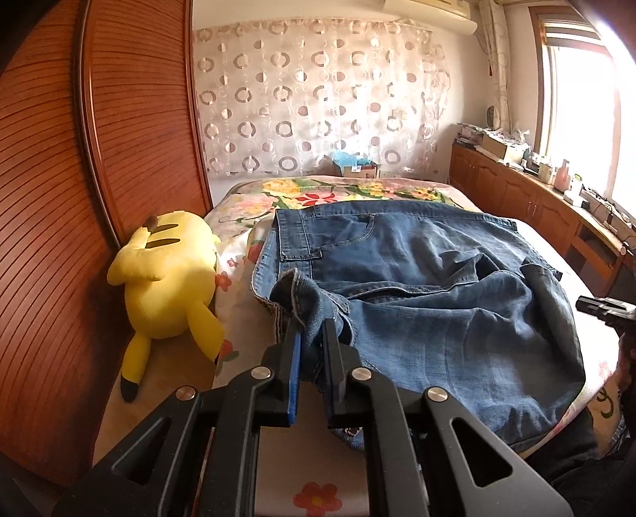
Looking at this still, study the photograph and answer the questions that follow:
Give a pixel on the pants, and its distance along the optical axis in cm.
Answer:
[429,294], 23.4 cm

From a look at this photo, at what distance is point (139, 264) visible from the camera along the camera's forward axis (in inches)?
15.29

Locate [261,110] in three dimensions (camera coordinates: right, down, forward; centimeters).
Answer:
(-40.1, -126.8, 165.7)

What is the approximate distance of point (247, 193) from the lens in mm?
1211

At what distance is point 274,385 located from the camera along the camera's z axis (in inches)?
2.86

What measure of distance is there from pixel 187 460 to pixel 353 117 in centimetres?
217.0

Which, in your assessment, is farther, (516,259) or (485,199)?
(485,199)

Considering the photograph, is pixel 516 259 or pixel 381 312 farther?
pixel 516 259

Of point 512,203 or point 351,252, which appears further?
point 512,203

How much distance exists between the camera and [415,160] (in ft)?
6.333

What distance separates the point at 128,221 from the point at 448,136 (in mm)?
2437

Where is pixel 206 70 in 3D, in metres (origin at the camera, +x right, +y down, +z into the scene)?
(-0.855, -1.599, 1.376)

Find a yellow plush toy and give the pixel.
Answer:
(171, 278)

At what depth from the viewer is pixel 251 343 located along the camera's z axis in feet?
0.772

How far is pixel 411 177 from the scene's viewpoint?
2.020 meters

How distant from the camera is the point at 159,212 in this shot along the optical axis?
739mm

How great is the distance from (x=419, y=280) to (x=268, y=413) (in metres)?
0.283

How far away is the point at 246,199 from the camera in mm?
1141

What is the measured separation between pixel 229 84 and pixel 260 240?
74.20 inches

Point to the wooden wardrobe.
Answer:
(60, 199)
